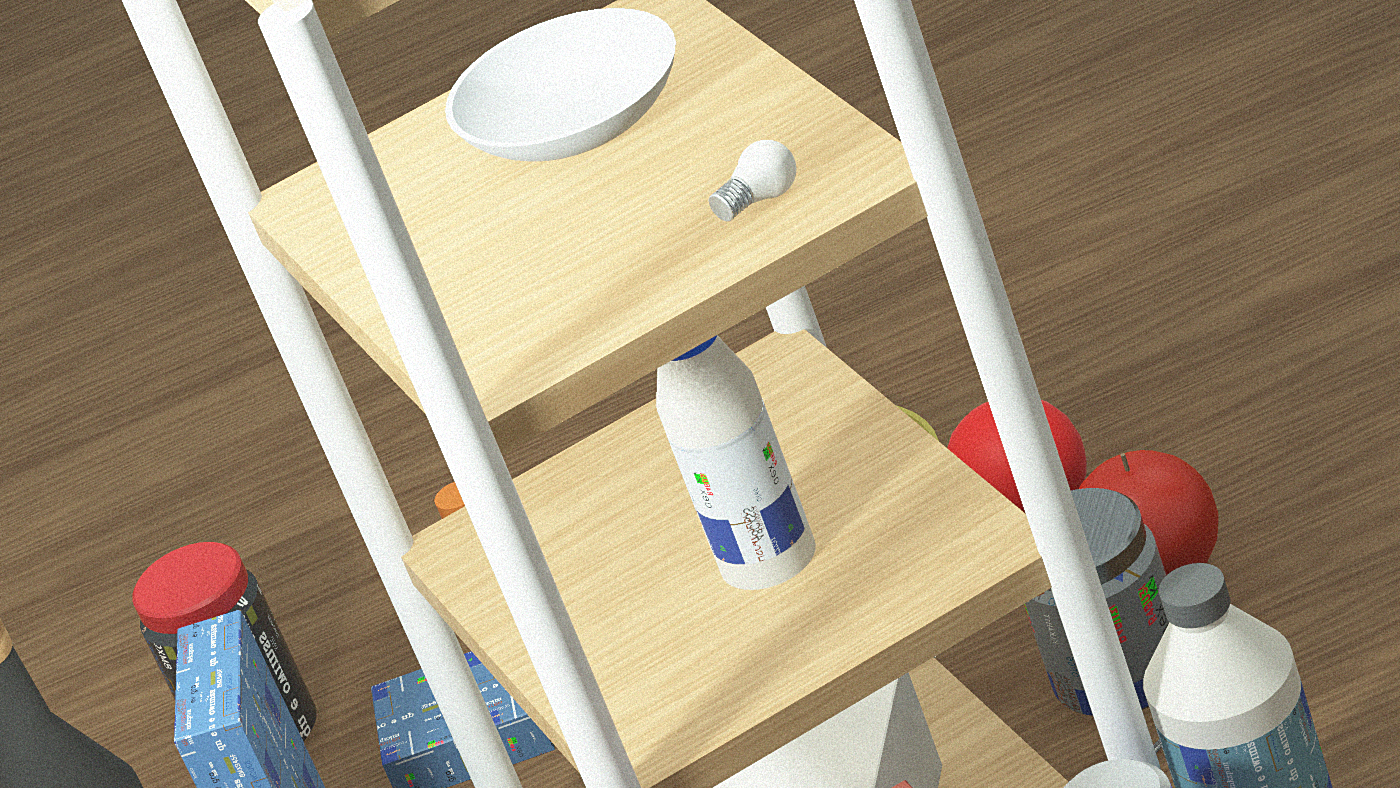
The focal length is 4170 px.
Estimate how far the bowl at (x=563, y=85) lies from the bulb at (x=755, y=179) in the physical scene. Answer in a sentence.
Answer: My estimate is 0.17 m.
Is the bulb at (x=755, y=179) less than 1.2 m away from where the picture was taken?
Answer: Nope.
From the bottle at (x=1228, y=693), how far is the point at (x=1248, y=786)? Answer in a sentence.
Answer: They're about 0.05 m apart.
